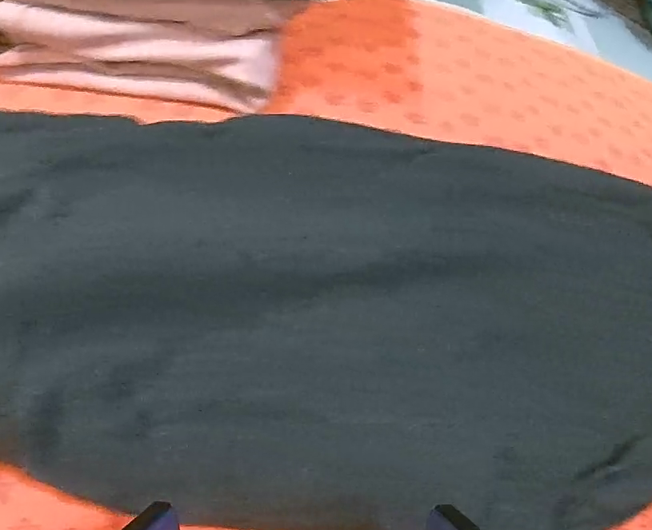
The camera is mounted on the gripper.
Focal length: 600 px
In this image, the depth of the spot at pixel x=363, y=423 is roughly 0.200 m.
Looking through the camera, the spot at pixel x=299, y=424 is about 0.195 m away.
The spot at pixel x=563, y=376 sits 0.233 m from the camera.
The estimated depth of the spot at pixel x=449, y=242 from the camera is 0.257 m.
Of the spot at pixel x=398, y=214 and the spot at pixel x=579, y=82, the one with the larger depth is the spot at pixel x=579, y=82.
